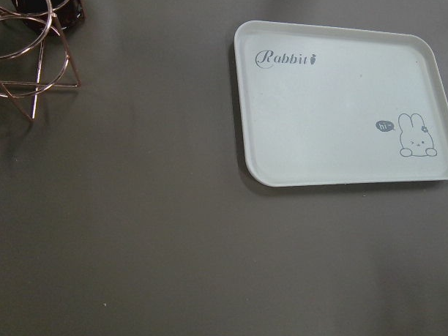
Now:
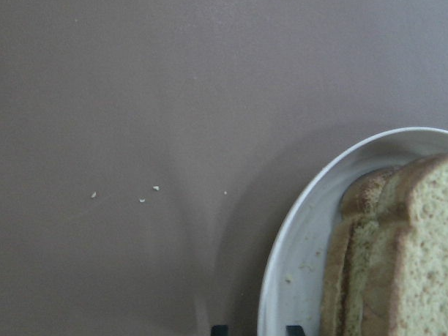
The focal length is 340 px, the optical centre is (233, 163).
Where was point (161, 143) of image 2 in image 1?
out of view
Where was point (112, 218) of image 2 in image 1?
out of view
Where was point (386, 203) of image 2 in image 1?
out of view
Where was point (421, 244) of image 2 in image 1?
out of view
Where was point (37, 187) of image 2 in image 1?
out of view
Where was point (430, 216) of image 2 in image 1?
out of view
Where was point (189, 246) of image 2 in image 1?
out of view
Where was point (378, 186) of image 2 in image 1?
out of view
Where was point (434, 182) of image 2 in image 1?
out of view
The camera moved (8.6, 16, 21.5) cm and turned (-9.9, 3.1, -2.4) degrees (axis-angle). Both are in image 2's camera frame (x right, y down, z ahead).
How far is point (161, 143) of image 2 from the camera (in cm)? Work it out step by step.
In image 1: out of view, so can't triangulate
Estimated depth ≈ 17.2 cm
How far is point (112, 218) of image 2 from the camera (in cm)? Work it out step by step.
In image 1: out of view, so can't triangulate
Estimated depth ≈ 16.1 cm
